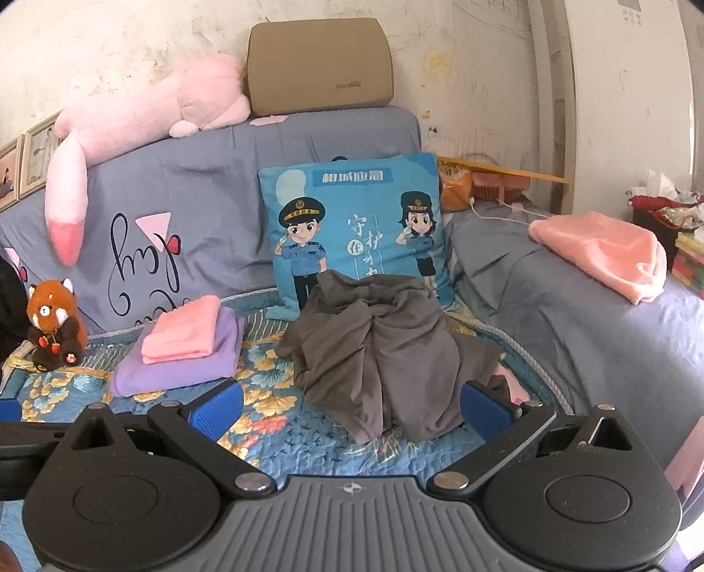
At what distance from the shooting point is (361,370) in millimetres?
433

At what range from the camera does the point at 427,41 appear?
847mm

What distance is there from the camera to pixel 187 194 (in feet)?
2.445

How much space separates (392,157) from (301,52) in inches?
15.34

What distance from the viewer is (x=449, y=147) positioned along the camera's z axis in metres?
1.005

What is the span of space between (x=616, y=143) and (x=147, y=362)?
3.976 ft

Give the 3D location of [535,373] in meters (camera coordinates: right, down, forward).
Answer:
(0.315, 0.147, 0.500)

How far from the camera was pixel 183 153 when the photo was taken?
2.364 ft

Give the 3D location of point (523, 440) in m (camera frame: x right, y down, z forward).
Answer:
(0.042, 0.037, 0.068)

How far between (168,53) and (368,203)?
2.607 ft

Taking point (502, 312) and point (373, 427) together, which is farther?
point (502, 312)

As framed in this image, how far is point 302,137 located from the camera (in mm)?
768

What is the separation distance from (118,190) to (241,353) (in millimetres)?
567

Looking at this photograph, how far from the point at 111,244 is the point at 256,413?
0.642m

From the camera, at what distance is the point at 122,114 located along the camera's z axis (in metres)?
0.658

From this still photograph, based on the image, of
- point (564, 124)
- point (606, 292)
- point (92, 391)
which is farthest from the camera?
point (564, 124)

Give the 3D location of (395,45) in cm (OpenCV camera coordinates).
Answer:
(13.2, -75.0, 84.2)

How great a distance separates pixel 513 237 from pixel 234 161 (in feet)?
2.138

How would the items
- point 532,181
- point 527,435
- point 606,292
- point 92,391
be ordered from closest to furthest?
1. point 527,435
2. point 606,292
3. point 92,391
4. point 532,181

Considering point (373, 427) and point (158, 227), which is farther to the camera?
point (158, 227)

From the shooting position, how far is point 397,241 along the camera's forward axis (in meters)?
0.723

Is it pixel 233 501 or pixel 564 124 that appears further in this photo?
pixel 564 124

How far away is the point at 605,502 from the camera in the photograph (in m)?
0.040
